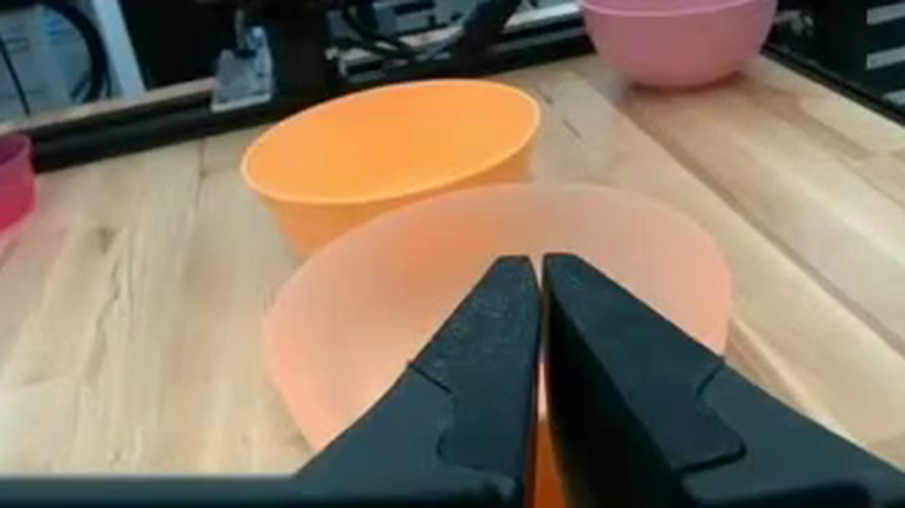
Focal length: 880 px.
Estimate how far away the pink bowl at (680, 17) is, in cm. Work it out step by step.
True span ≈ 13.1 cm
Edges: (593, 38), (776, 12)
Span in pixels = √((776 - 593)² + (38 - 12)²) = 185 px
Distance from the camera = focal length · true span / span in pixels = 880 · 13.1 / 185 = 62.3 cm
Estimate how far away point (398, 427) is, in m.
0.063
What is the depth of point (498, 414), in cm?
6.5
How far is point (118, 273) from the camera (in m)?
0.536
